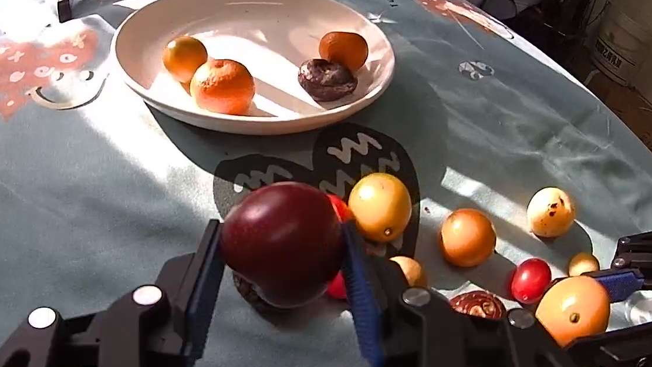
Trimming the image upward from its lower edge, which of the orange at (223,85) or the dark round fruit at (281,239) is the last to be trimmed off?
the orange
When painting this scene from back to front, would the orange at (223,85) be painted after the dark round fruit at (281,239)?
no
Viewing this photo on a small screen that starts at the top and scrolls down, which of the orange at (223,85) or the dark round fruit at (281,239) comes into view last?
the dark round fruit
